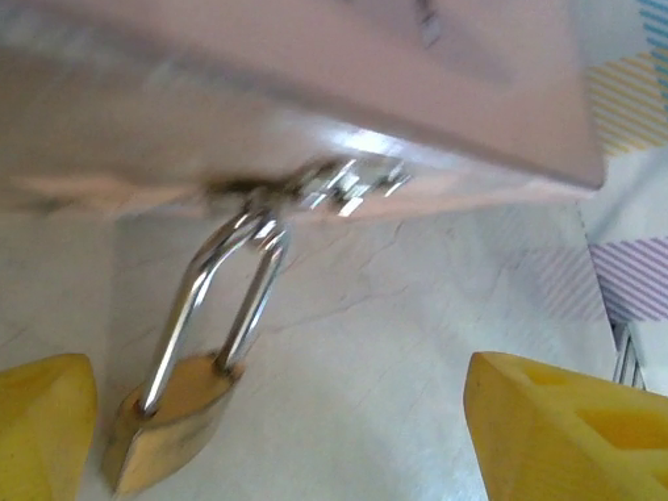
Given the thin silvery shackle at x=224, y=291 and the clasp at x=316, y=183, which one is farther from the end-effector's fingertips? The thin silvery shackle
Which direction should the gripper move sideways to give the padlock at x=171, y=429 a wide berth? Right
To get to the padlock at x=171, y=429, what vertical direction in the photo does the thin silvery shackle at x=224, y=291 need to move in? Down
